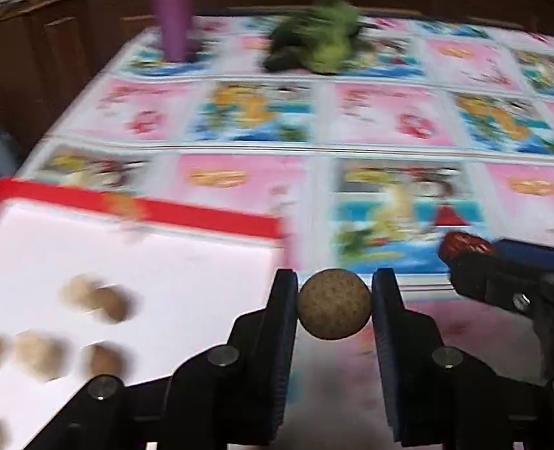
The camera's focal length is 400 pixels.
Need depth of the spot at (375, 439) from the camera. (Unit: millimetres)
185
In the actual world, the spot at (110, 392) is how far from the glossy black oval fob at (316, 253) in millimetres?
not visible
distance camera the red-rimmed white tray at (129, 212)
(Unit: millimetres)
277
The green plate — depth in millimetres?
not visible
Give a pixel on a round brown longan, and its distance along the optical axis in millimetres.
(334, 303), 103 mm
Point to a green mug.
no green mug visible
